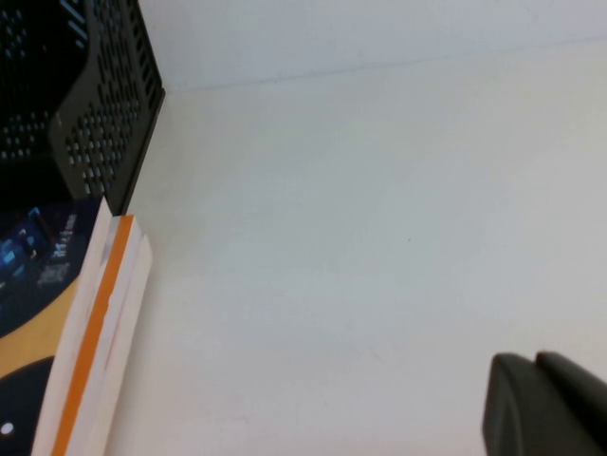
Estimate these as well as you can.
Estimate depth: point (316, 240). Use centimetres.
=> 39.0 centimetres.
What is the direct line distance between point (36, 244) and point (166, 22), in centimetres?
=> 30.8 centimetres.
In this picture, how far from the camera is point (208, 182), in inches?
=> 18.0 inches.
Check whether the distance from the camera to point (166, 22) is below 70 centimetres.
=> Yes.
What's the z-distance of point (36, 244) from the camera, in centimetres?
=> 32.1 centimetres.
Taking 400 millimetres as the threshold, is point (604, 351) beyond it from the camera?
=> No.
